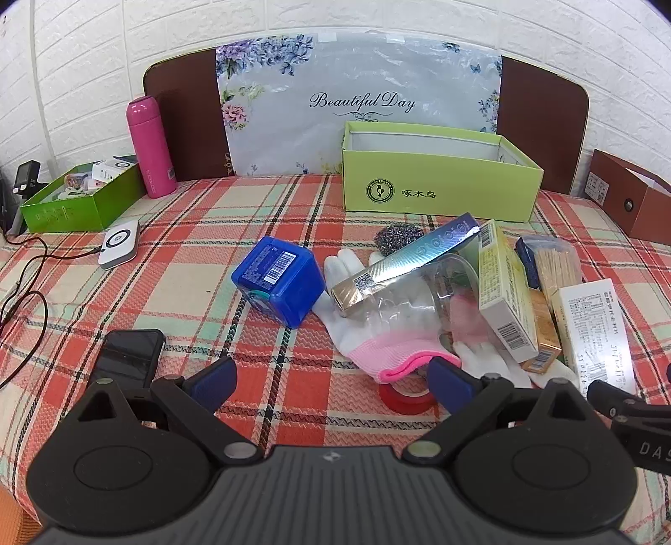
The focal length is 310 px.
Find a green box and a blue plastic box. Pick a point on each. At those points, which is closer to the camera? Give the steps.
Green box: pixel (397, 167), depth ≈ 36.3 cm
Blue plastic box: pixel (280, 278), depth ≈ 24.3 cm
Comparison: 24.3 < 36.3
Closer to the camera: blue plastic box
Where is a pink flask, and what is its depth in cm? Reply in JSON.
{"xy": [143, 114], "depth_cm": 41.1}
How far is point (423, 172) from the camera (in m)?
0.364
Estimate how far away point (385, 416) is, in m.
0.207
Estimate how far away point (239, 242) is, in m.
0.373
